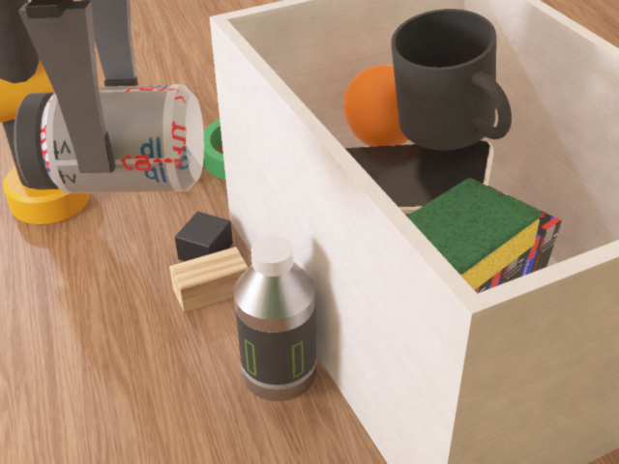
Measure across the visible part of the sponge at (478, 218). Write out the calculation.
Actual span ~ 7.0 cm
Edges: (451, 189), (514, 258)
Apparent span = sqrt((514 - 451)**2 + (258 - 189)**2) = 93 px
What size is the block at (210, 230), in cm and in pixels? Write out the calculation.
Actual span ~ 5.4 cm
Edges: (175, 241), (230, 224)
Apparent span = sqrt((230 - 175)**2 + (241 - 224)**2) = 58 px
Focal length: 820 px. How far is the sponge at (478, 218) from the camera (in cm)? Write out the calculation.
Depth = focal length * actual span / apparent span = 820 * 7.0 / 93 = 61.7 cm
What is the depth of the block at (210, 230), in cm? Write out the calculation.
Depth = focal length * actual span / apparent span = 820 * 5.4 / 58 = 76.3 cm
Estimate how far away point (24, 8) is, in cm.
38.8
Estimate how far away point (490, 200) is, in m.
0.604
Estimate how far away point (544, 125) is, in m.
0.725
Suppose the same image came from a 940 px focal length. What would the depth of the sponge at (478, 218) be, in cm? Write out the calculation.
Depth = focal length * actual span / apparent span = 940 * 7.0 / 93 = 70.8 cm
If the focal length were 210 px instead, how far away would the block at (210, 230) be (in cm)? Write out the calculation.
Depth = focal length * actual span / apparent span = 210 * 5.4 / 58 = 19.6 cm
